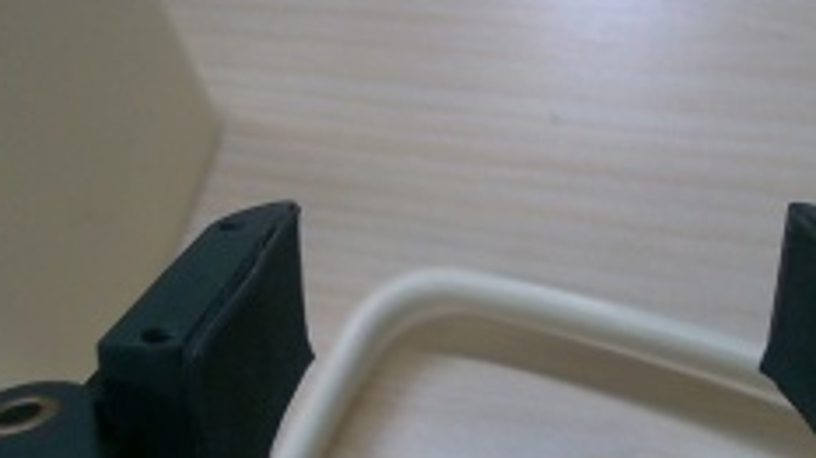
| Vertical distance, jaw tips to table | 10.9 cm. |
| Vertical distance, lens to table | 20.4 cm. |
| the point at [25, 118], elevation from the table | 8.0 cm. |
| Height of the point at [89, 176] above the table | 5.2 cm. |
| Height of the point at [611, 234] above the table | 0.0 cm. |
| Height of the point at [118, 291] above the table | 1.8 cm. |
